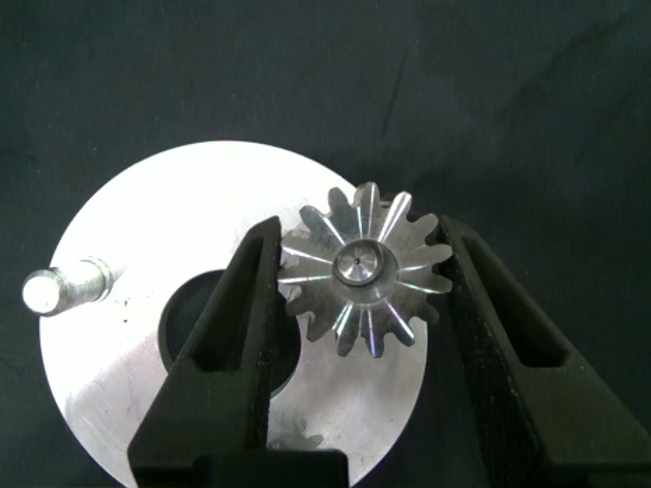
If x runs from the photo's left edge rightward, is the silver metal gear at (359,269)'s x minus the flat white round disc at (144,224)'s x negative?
No.
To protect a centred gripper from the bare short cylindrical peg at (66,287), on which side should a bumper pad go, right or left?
Left.
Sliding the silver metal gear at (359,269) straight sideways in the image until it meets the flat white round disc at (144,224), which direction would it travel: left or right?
Left.
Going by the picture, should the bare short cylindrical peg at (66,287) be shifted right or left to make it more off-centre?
Left.
